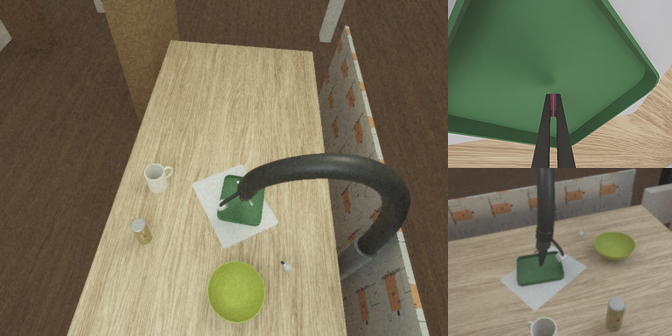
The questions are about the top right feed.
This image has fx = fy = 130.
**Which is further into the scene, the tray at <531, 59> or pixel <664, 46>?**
Given the tray at <531, 59> and pixel <664, 46>, the farther one from the lens is pixel <664, 46>.

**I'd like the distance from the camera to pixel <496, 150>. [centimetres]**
The camera sees pixel <496, 150> at a depth of 21.3 cm.

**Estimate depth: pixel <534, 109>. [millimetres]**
Pixel <534, 109> is at a depth of 165 mm.

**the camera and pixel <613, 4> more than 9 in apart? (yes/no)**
no

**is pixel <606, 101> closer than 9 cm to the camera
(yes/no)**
no

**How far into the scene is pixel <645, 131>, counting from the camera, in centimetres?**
Relative to the camera, pixel <645, 131> sits at a depth of 34.3 cm.

